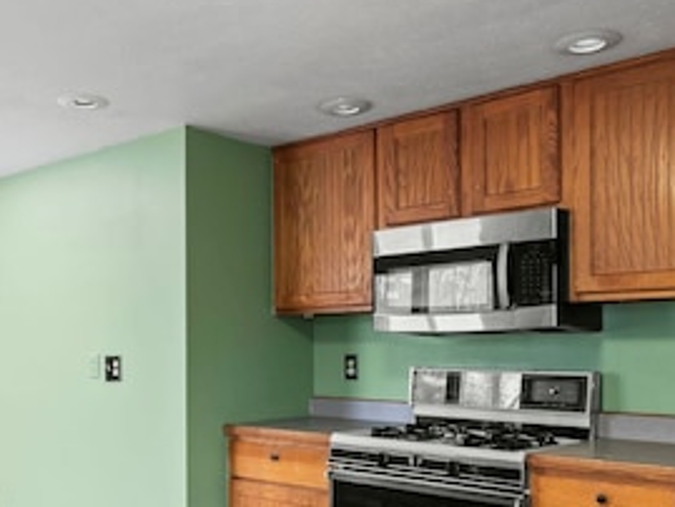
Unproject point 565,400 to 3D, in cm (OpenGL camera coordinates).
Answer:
(85, -57, -310)

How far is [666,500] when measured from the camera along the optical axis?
7.86 feet

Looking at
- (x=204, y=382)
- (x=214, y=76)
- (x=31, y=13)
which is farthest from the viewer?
(x=204, y=382)

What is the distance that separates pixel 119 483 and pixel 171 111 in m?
1.70

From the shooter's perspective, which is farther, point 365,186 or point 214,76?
point 365,186

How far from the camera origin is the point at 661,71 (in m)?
2.79

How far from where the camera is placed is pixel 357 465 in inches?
118

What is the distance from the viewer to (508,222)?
301 cm

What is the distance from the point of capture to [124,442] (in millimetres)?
3512

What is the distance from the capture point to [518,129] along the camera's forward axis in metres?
3.08

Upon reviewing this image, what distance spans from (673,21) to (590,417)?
1.38 meters

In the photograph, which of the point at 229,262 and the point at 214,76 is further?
the point at 229,262

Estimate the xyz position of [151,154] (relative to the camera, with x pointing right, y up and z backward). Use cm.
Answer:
(-84, 44, -354)

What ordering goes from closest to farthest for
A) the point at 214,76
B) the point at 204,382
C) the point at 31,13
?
1. the point at 31,13
2. the point at 214,76
3. the point at 204,382

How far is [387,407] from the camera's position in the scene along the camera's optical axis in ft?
11.9

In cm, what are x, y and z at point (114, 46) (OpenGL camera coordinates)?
(-71, 65, -252)

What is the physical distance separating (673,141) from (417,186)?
0.95 metres

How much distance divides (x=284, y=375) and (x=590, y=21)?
204 centimetres

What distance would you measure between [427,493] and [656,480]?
0.74m

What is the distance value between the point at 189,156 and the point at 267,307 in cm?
80

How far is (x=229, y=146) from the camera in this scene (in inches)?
143

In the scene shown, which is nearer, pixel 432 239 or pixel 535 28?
pixel 535 28

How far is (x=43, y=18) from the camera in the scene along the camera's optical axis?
7.52ft
